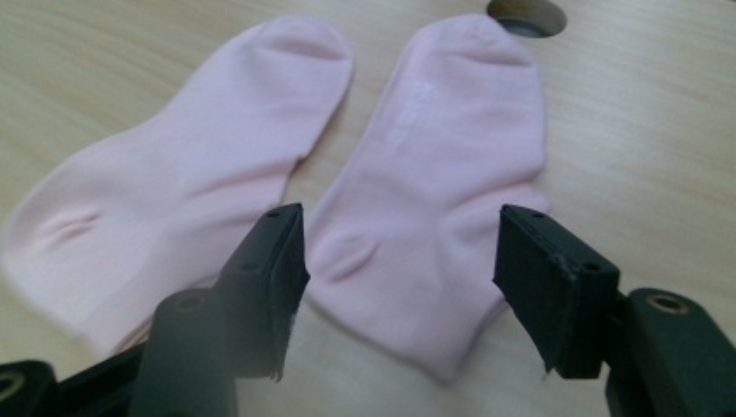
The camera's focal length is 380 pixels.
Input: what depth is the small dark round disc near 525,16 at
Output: about 245 mm
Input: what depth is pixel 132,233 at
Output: about 147 mm
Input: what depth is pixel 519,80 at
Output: about 196 mm
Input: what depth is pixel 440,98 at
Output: about 189 mm
